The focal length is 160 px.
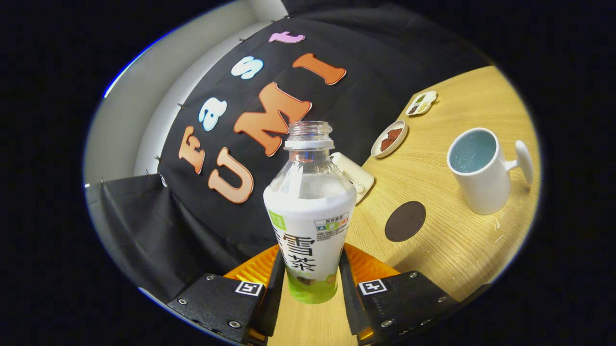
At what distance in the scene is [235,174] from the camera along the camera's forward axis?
768mm

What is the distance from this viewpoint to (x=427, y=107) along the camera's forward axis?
1.280 feet

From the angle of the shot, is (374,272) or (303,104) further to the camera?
(303,104)

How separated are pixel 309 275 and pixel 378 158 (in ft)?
1.781

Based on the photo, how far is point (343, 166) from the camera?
1.342 feet

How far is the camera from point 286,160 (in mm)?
713

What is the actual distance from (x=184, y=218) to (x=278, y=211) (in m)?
1.134

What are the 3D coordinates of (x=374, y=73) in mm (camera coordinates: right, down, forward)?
(316, -622, 587)

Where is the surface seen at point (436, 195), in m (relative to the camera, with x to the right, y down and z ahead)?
(0.210, 0.033, 0.207)

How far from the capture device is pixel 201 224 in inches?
32.68

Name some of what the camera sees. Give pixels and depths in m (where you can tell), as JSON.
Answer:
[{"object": "table", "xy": [457, 240]}, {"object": "bottle", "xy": [308, 211], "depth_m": 0.076}, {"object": "coaster", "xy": [405, 221], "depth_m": 0.227}, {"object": "little divided dish", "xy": [421, 103], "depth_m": 0.449}, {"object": "cup", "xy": [481, 170]}, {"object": "small plate", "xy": [390, 138], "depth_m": 0.525}]

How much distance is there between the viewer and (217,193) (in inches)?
31.83

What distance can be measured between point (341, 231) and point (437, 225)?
0.182m

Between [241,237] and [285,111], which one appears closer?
[285,111]

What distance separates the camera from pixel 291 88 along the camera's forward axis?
0.634 meters

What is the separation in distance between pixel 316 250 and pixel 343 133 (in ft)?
2.153

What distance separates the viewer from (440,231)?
0.154 meters
